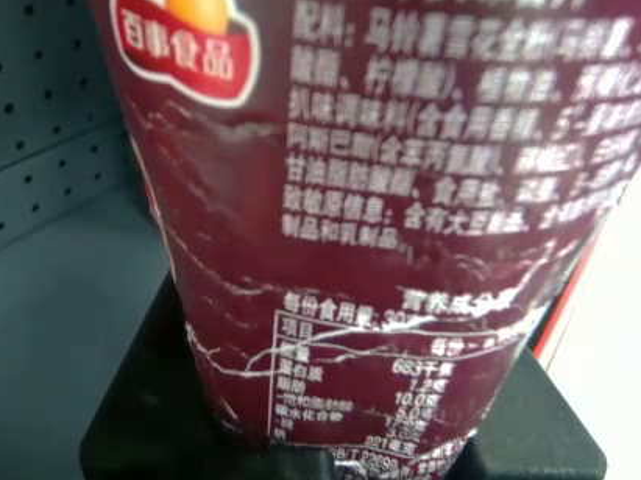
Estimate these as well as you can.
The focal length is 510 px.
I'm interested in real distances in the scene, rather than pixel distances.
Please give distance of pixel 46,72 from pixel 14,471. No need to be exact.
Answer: About 8 in.
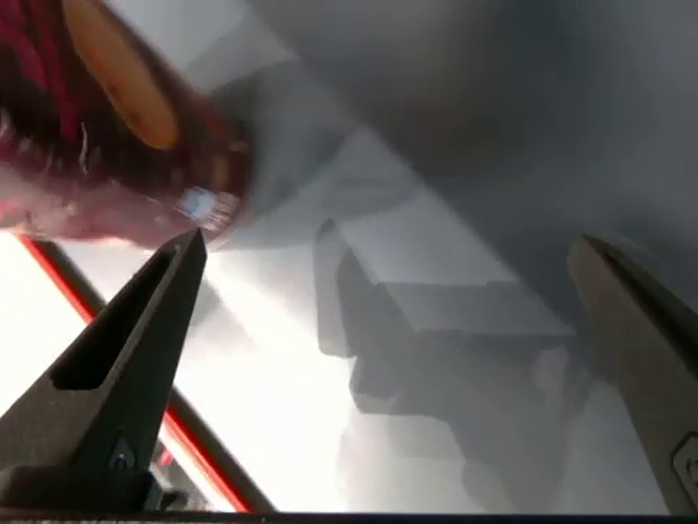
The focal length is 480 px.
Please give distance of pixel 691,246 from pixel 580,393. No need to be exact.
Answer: About 3 in.
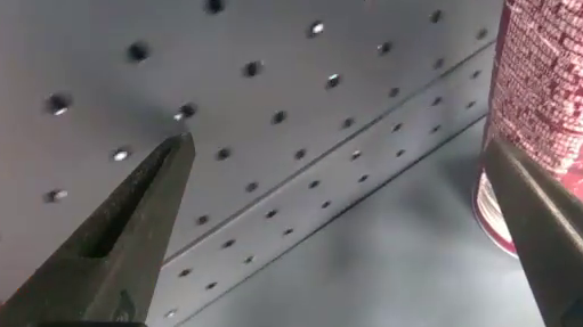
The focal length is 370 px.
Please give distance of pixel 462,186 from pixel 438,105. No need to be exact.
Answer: About 2 in.
